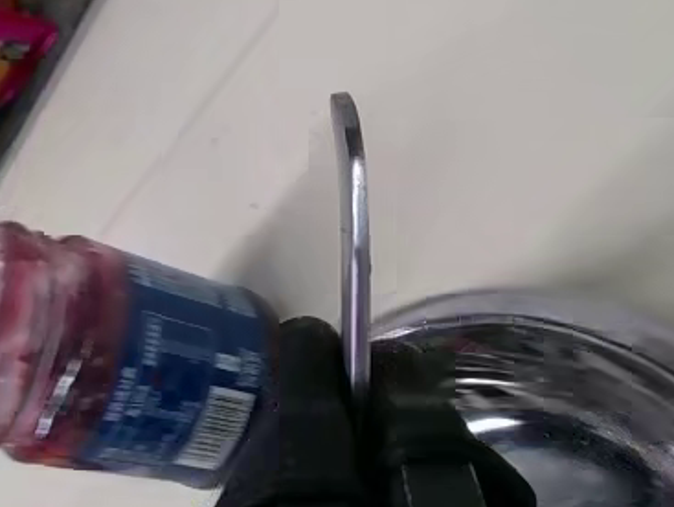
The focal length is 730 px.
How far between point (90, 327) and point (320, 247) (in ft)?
0.236

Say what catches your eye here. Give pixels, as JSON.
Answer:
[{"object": "spoon", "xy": [346, 214]}]

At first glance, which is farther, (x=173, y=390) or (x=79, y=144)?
(x=79, y=144)

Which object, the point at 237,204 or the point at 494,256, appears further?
the point at 237,204

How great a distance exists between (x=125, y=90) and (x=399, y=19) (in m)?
0.184

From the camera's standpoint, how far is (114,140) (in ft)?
1.124

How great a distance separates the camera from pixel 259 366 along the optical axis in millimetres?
186

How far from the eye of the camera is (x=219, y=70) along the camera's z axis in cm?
28.2

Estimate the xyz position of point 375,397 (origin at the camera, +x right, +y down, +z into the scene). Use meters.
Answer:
(0.004, 0.016, 0.080)

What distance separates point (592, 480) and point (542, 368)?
0.020m

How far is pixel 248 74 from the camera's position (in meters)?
0.265

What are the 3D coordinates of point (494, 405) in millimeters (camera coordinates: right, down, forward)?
(29, 28, 132)

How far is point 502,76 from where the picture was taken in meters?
0.175

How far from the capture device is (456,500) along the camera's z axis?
0.064m

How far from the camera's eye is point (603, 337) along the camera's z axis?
0.110 m

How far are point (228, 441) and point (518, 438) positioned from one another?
0.081m

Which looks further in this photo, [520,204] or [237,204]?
[237,204]

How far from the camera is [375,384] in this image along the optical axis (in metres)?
0.082
